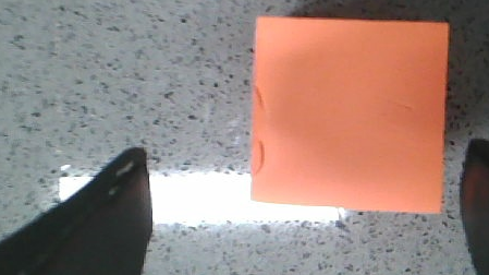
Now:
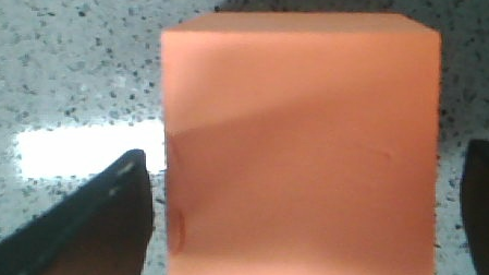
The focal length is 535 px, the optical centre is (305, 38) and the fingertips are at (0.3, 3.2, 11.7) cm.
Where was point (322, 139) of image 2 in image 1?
[363, 95]
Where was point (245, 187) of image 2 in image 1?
[307, 127]
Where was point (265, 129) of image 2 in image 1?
[323, 87]
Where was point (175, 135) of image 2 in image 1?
[262, 90]
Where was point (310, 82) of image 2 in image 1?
[357, 55]
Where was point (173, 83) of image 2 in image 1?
[262, 53]
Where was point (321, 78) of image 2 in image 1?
[365, 52]
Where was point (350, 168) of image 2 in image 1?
[382, 116]
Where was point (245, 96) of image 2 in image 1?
[311, 64]
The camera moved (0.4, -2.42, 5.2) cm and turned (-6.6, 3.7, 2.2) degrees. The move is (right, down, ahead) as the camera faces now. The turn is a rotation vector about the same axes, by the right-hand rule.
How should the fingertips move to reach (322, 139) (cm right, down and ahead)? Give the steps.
Match in image 1: (363, 95)
Lens distortion: small
Without the rotation = (363, 95) rotated by (6.6, -3.7, -2.2) degrees = (329, 31)
Parallax in y = 31 - 139 = -108 px
Pixels from centre = 31 - 38 = -7 px
Depth = (focal length * move down - pixels from centre * move ahead) / parallax = (535 * (-2.42) - (-7) * 5.2) / (-108) = (-1294.7 - (-36.4)) / (-108) = -1258.3 / (-108) = 11.7 cm
Right of the camera = (x - centre x) * depth / focal length = (322 - 305) * 11.7 / 535 = 0.4 cm
Down from the camera = (y - centre y) * depth / focal length = (139 - 38) * 11.7 / 535 = 2.2 cm
Offset = (right, down, depth) - fingertips = (0.4, 2.2, 11.7) - (0.3, 3.2, 11.7) = (0.1, -1.0, 0.0) cm
Would closing now pinch that exact spot? yes
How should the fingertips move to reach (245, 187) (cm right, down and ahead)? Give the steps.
Match in image 1: (307, 127)
Lens distortion: small
Without the rotation = (307, 127) rotated by (6.6, -3.7, -2.2) degrees = (275, 65)
Parallax in y = 65 - 187 = -122 px
Pixels from centre = 65 - 38 = 27 px
Depth = (focal length * move down - pixels from centre * move ahead) / parallax = (535 * (-2.42) - 27 * 5.2) / (-122) = (-1294.7 - 140.4) / (-122) = -1435.1 / (-122) = 11.8 cm
Right of the camera = (x - centre x) * depth / focal length = (245 - 305) * 11.8 / 535 = -1.3 cm
Down from the camera = (y - centre y) * depth / focal length = (187 - 38) * 11.8 / 535 = 3.3 cm
Offset = (right, down, depth) - fingertips = (-1.3, 3.3, 11.8) - (0.3, 3.2, 11.7) = (-1.6, 0.1, 0.1) cm
Would closing now pinch that exact spot? yes
